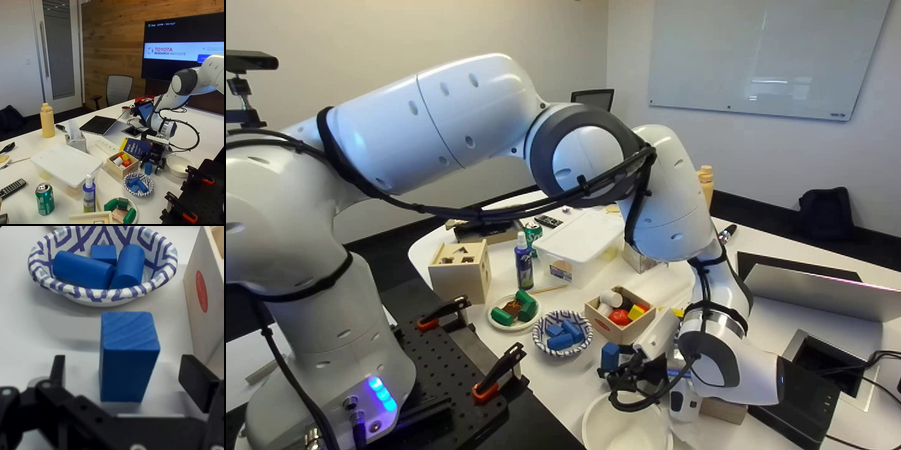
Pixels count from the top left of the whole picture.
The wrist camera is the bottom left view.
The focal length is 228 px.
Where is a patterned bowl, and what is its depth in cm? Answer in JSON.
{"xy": [93, 293], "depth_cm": 19.0}
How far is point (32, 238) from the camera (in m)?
0.34
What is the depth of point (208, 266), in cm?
18.6
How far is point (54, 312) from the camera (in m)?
0.23
